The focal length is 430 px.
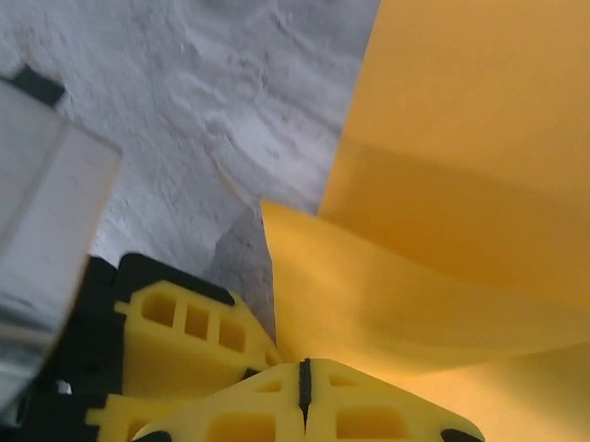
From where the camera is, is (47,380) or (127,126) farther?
(127,126)

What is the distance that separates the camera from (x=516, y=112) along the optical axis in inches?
4.01

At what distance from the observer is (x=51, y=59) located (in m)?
0.234

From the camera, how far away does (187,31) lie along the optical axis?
0.168m

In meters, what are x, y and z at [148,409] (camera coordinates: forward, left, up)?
(0.104, 0.036, -0.046)

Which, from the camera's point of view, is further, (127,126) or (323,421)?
(127,126)

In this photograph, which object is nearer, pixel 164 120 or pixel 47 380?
pixel 47 380

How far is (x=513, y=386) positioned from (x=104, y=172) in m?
0.104

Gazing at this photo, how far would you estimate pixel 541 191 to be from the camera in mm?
100

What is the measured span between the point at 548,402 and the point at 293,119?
0.106 m

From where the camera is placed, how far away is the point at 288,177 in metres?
0.144

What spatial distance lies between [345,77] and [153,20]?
99mm

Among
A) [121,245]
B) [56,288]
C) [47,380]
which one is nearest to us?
[56,288]

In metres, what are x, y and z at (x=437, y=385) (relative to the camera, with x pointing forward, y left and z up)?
(0.117, -0.039, -0.045)

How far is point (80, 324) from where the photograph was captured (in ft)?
0.365

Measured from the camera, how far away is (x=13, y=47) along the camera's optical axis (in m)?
0.260

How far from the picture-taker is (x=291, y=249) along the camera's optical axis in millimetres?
117

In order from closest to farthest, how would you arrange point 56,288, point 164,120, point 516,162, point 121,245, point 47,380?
point 56,288 < point 516,162 < point 47,380 < point 164,120 < point 121,245

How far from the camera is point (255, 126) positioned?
0.151 metres

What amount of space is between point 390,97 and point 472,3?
0.030 metres

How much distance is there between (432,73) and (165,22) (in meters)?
0.117

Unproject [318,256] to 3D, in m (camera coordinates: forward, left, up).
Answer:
(0.115, -0.006, -0.010)

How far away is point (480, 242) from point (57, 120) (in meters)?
0.096
